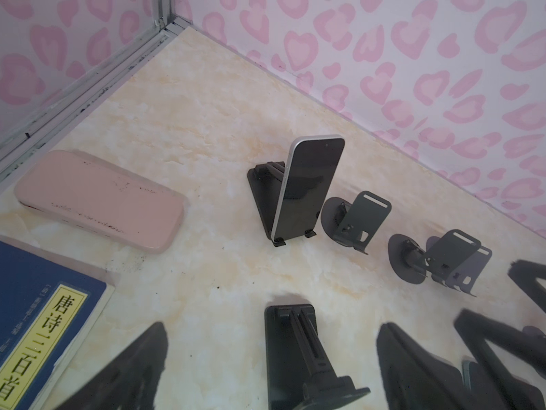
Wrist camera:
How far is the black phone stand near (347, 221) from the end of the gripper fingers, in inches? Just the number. 10.9
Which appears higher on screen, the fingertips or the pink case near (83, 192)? the pink case near (83, 192)
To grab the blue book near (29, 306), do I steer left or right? left
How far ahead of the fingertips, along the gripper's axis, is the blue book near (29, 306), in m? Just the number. 0.096
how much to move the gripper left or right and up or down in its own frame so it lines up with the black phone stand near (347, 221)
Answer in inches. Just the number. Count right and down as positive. 4.6, 3.4
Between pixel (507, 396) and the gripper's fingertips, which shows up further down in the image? pixel (507, 396)
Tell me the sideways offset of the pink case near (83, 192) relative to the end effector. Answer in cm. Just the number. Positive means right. -20.9
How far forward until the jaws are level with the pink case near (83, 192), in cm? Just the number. 17.8
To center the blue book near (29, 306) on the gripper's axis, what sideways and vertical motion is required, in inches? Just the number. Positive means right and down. -9.1, 3.6
